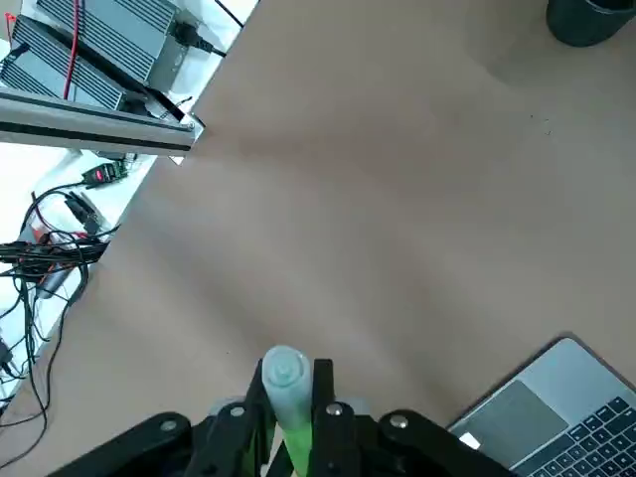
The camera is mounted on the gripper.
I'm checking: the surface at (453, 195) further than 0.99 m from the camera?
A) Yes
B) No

B)

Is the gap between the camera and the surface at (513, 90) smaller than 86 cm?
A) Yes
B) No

A)

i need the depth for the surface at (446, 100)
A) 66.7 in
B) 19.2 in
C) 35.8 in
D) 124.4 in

B)

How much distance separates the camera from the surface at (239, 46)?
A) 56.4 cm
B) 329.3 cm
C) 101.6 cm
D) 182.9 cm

A)

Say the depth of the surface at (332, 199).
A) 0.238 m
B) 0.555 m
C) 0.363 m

B)

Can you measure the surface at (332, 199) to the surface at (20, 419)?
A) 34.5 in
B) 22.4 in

A)

